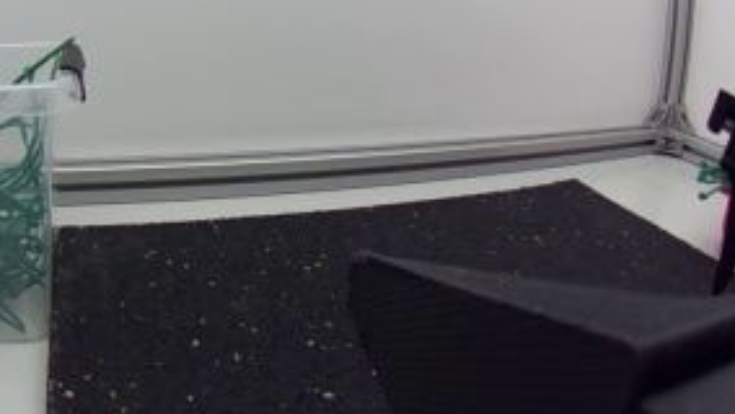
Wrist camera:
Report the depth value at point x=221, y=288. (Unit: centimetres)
Around 41.8 centimetres.
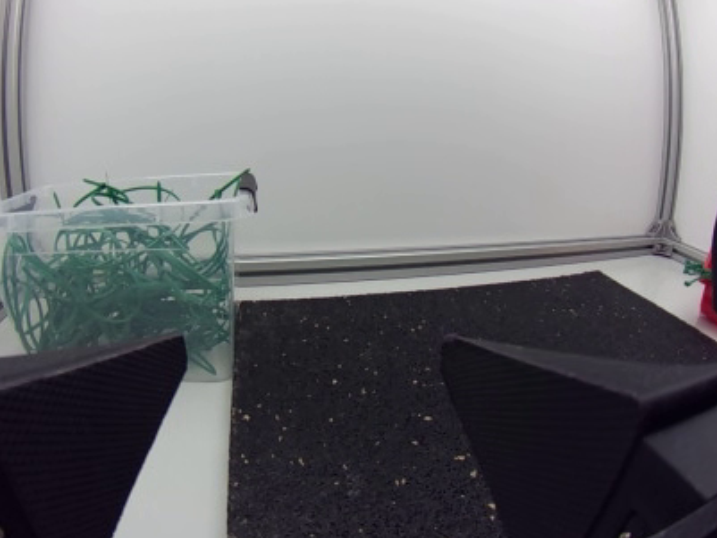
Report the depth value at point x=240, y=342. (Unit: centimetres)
Around 41.0 centimetres.
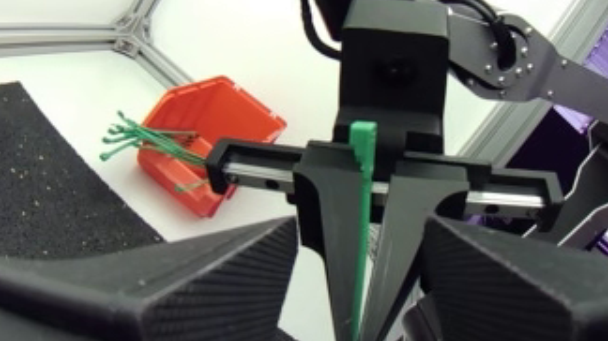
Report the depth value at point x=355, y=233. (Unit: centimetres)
Around 14.9 centimetres.
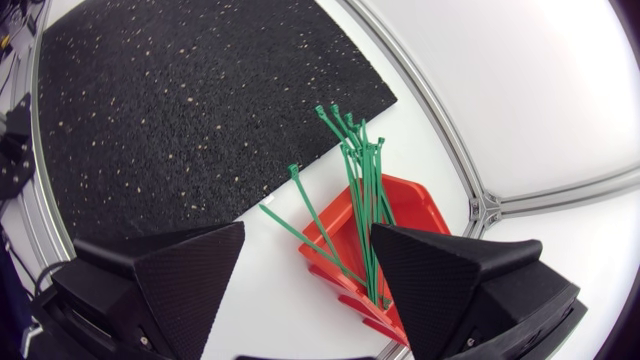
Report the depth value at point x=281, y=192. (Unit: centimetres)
Around 30.5 centimetres.
